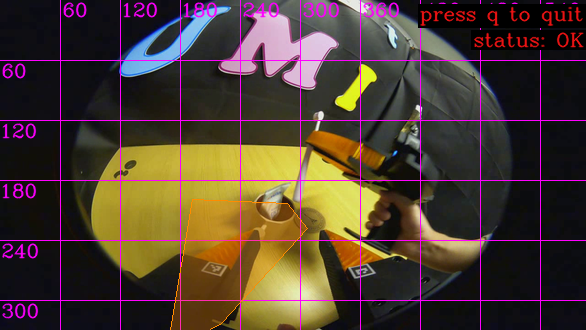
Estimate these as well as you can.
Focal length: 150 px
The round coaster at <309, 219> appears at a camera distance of 369 millimetres.
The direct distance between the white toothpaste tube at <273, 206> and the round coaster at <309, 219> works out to 172 millimetres.
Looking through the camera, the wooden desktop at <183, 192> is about 301 millimetres away.
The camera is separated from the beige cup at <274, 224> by 229 millimetres.
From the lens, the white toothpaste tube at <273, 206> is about 241 millimetres away.
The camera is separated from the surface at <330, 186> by 529 millimetres.
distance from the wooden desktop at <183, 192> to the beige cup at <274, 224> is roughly 264 millimetres
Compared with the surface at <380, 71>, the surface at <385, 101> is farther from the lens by 183 millimetres.
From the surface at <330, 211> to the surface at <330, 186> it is 134 millimetres.
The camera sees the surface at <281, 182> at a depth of 468 millimetres.
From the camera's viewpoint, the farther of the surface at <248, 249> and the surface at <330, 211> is the surface at <330, 211>.
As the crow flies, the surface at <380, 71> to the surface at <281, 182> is 793 millimetres.
